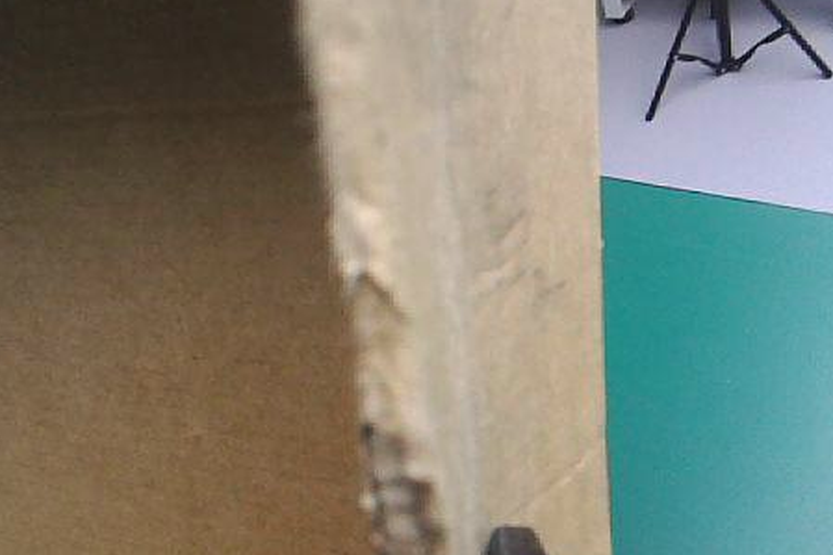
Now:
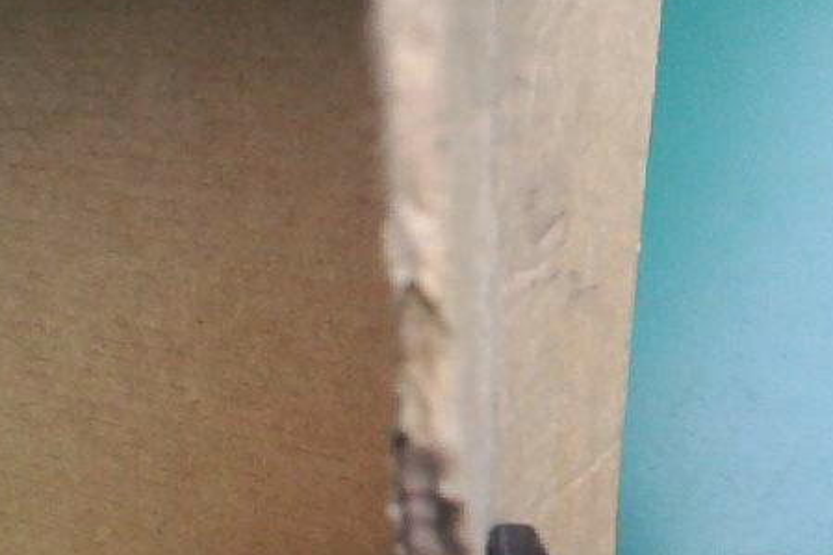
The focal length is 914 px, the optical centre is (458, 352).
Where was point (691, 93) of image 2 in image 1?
[647, 345]
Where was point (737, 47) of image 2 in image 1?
[678, 315]
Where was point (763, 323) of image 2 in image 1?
[696, 499]
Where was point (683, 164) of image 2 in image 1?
[641, 392]
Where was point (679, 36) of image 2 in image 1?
[639, 308]
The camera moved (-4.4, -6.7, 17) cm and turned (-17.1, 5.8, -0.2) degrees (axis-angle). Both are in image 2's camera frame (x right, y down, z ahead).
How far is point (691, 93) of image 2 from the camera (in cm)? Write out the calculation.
In image 1: (647, 345)
Lens distortion: small
Without the rotation = (647, 345) rotated by (17.1, -5.8, 0.2) degrees = (559, 66)
Disparity in x = 559 − 691 = -132 px
Pixels from centre = 559 − 458 = 101 px
Depth = (focal length × move right − pixels from centre × move ahead) / disparity = (914 × (-4.4) − 101 × 17) / (-132) = (-4021.6 − 1717) / (-132) = -5738.6 / (-132) = 43.5 cm
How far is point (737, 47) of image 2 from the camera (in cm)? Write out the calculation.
In image 1: (678, 315)
Lens distortion: small
Without the rotation = (678, 315) rotated by (17.1, -5.8, 0.2) degrees = (592, 34)
Disparity in x = 592 − 737 = -145 px
Pixels from centre = 592 − 458 = 134 px
Depth = (focal length × move right − pixels from centre × move ahead) / disparity = (914 × (-4.4) − 134 × 17) / (-145) = (-4021.6 − 2278) / (-145) = -6299.6 / (-145) = 43.4 cm
